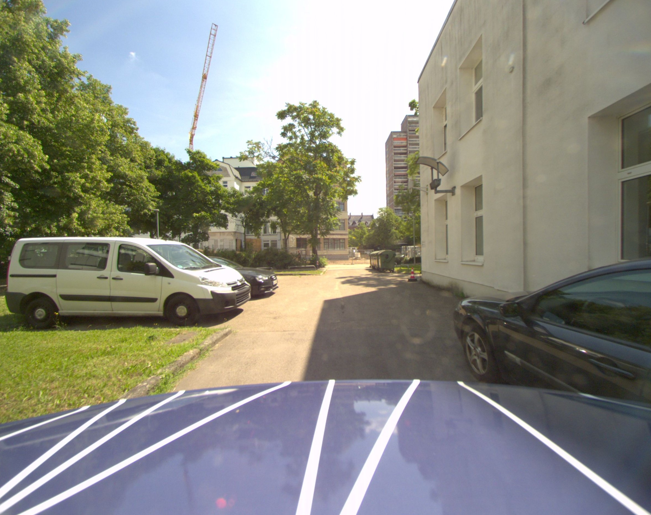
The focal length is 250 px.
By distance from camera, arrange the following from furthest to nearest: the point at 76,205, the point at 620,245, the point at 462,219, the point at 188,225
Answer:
1. the point at 188,225
2. the point at 76,205
3. the point at 462,219
4. the point at 620,245

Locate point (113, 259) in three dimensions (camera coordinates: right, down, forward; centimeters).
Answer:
(-434, 3, 527)

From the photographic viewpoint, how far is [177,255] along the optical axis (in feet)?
19.5

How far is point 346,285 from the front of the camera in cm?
1112

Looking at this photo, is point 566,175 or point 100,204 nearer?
point 566,175

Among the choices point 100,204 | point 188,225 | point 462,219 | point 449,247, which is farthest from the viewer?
point 188,225

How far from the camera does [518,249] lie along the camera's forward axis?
15.8 feet

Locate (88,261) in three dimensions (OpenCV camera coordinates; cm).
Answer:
(-648, 12, 706)

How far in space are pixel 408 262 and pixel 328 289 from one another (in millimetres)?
18734

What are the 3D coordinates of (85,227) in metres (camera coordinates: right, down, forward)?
(-10.21, -1.25, 10.95)

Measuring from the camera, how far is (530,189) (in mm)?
4574

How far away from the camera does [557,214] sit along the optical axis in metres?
3.99

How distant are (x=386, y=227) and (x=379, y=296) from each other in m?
55.5

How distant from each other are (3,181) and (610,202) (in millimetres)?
16616

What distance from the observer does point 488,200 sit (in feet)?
19.3

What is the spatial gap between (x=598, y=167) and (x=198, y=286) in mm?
6947

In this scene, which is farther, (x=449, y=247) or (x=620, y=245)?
(x=449, y=247)

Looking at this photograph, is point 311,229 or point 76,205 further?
point 311,229

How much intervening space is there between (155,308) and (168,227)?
19207mm

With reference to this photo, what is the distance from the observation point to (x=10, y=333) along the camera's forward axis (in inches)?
206

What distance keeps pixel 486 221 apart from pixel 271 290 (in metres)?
6.47

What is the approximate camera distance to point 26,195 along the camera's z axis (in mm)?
10228

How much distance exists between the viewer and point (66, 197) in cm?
1024
